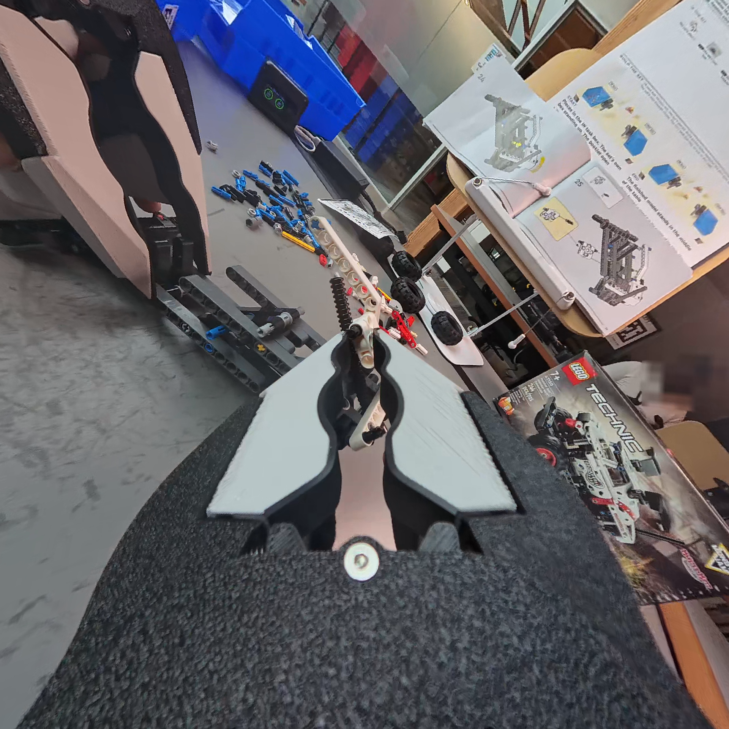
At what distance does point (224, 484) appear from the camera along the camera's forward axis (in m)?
0.068

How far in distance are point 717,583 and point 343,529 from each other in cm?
35.8

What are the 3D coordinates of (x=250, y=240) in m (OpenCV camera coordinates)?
(-0.101, -0.110, 0.272)

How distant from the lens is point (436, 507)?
65 millimetres

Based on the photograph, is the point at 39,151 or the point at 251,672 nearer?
the point at 251,672

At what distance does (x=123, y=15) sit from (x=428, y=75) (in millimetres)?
4828

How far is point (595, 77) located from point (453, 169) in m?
0.202

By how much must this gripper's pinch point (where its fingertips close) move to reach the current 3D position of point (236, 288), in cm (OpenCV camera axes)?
(-9.5, -4.2, 7.4)

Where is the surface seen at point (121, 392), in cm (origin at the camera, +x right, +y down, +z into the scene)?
(-11.0, 1.3, 13.9)

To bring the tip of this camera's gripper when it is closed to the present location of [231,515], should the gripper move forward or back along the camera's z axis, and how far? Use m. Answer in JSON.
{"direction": "back", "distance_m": 0.090}

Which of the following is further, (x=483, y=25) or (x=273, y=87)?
(x=483, y=25)

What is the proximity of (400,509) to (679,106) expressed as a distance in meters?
0.613

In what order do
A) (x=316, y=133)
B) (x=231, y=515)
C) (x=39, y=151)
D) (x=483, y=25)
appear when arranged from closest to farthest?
(x=231, y=515)
(x=39, y=151)
(x=316, y=133)
(x=483, y=25)

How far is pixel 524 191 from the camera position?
0.397 m

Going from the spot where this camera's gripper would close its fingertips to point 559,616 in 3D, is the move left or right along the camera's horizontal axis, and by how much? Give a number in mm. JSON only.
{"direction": "right", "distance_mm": 29}

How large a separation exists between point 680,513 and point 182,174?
19.70 inches

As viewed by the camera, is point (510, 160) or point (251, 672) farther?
point (510, 160)

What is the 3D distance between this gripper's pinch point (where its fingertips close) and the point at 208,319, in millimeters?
86

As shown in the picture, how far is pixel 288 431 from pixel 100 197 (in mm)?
133

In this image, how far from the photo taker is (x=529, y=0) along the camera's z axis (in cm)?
316.1

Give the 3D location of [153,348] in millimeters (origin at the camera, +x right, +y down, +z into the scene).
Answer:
(-110, -8, 160)

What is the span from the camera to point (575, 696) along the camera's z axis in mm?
39

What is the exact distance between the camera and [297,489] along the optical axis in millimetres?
67

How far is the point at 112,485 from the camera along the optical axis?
0.392ft

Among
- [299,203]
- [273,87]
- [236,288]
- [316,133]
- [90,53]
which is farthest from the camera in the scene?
[316,133]

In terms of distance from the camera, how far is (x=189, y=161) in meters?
0.168

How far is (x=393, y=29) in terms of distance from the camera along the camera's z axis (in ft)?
11.954
